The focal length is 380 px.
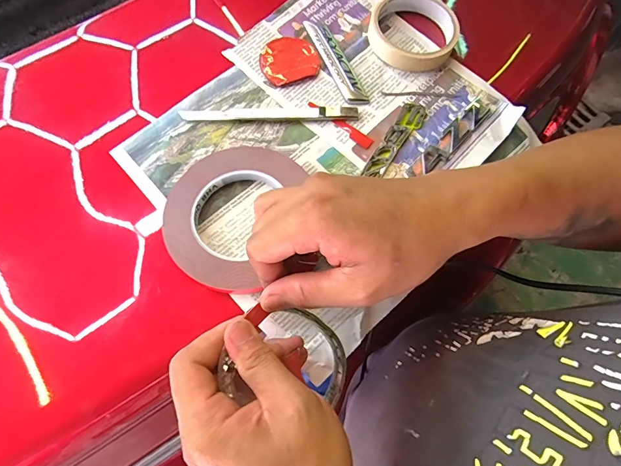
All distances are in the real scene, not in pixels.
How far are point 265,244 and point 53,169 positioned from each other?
0.763 feet

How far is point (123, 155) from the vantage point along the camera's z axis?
13.43 inches

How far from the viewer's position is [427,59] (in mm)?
368

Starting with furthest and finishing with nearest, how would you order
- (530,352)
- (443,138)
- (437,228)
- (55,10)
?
(55,10) > (443,138) > (530,352) > (437,228)

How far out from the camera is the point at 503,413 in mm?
244

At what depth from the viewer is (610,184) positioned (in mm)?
259

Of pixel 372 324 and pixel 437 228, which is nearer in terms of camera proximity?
pixel 437 228

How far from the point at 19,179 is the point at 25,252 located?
6.8 cm

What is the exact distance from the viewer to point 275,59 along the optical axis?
37.8 cm

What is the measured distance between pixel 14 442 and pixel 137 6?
415 mm

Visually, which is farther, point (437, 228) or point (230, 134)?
point (230, 134)

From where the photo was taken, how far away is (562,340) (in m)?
0.250

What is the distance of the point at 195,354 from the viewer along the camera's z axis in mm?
221

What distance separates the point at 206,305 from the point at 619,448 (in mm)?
260

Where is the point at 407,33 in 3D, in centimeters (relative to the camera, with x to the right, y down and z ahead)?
(10.2, -21.0, 39.9)

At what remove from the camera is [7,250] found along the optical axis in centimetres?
31.0

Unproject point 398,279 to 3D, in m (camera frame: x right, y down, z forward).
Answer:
(0.052, 0.027, 0.223)

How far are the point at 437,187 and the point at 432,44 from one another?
23.7cm

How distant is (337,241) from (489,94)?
0.265 metres

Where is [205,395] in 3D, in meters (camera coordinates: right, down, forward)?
(-0.057, 0.089, 0.208)

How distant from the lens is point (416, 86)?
37.5 cm

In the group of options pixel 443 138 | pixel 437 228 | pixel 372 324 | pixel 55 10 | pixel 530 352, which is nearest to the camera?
pixel 437 228

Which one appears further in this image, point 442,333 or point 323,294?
point 442,333
